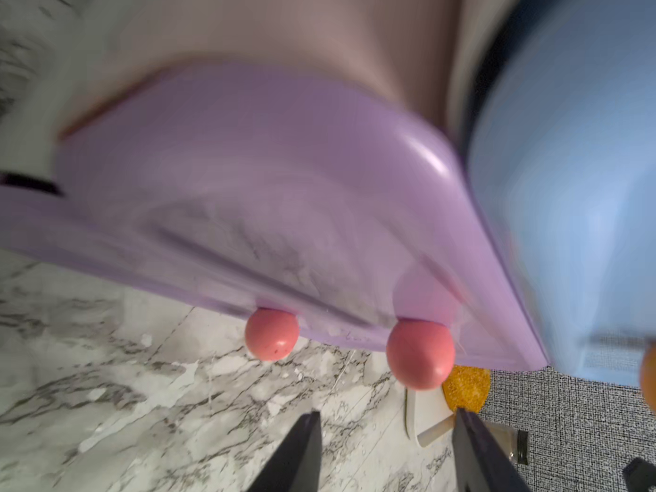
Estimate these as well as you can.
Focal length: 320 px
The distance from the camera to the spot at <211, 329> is 17.8 cm.
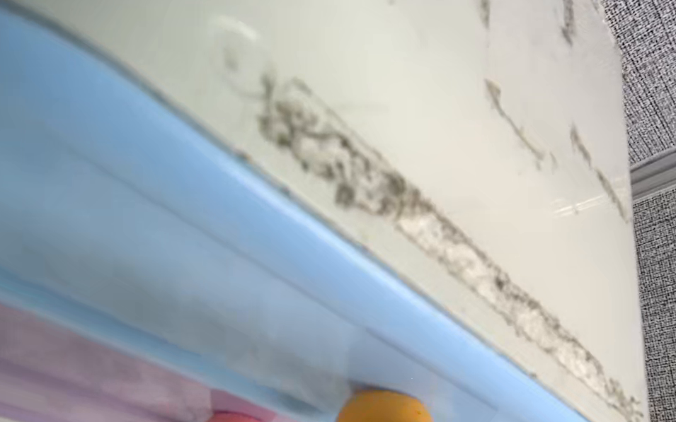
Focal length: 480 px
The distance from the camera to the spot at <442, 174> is 8.3 cm.
